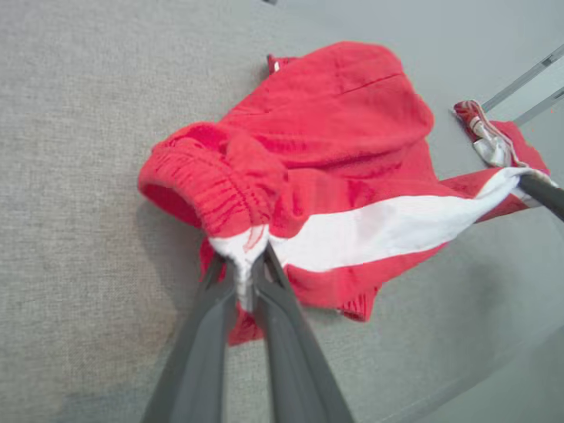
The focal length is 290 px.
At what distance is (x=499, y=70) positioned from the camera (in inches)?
42.35

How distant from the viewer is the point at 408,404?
19.5 cm

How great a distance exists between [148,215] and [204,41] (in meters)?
0.18

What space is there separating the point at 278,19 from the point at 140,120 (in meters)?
0.27

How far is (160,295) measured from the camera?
135mm

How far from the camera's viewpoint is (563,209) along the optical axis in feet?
0.72

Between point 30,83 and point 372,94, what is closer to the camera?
point 30,83

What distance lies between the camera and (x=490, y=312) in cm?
29.9

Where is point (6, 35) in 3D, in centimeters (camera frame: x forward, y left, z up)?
(15.1, 16.5, 10.7)

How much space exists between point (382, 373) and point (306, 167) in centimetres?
14.7

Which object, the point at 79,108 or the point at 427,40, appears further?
the point at 427,40

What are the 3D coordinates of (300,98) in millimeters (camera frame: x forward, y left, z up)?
(199, -12, 76)

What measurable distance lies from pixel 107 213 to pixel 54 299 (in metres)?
0.05

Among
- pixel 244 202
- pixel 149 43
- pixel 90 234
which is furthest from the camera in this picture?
pixel 149 43

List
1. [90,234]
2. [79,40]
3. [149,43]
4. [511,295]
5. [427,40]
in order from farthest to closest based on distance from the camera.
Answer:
[427,40] → [511,295] → [149,43] → [79,40] → [90,234]

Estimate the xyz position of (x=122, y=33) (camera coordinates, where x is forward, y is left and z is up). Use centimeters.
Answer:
(20.0, 11.7, 13.1)

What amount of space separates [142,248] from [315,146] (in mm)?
117

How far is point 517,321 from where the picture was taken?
0.32 metres

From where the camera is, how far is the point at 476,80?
1.09 m

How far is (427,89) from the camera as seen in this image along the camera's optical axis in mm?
500

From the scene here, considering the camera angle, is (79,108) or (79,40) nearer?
(79,108)

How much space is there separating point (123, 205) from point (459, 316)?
28.9 centimetres

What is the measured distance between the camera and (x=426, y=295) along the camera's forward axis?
0.25 metres
